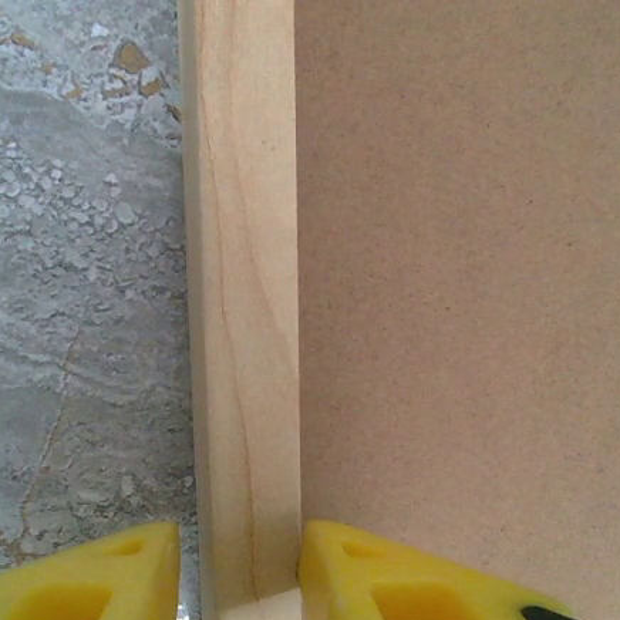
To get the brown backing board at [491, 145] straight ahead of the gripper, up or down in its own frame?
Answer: Up.
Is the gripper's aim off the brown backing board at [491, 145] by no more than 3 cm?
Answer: No.
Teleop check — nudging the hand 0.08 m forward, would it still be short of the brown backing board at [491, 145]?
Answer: No.
